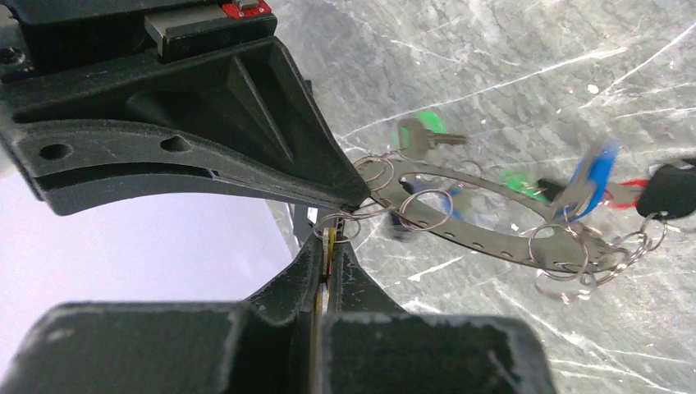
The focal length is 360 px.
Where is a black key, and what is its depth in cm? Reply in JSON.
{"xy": [668, 197], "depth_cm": 25.7}
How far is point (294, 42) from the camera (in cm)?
53.4
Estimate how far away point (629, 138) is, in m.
0.271
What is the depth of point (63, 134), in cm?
10.1
